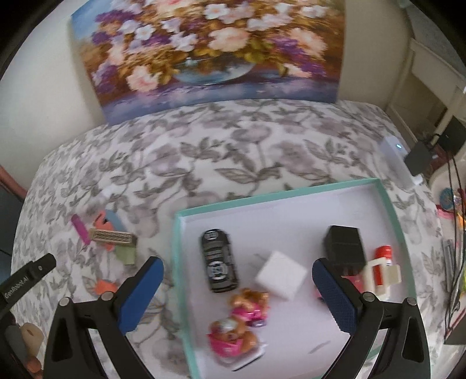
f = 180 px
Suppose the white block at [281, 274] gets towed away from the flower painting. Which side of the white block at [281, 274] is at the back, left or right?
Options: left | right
left
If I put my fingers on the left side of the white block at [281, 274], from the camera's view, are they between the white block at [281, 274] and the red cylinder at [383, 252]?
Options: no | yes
no
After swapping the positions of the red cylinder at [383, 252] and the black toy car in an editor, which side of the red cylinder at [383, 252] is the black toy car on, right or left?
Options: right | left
right
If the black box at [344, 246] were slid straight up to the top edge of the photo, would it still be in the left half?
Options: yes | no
no
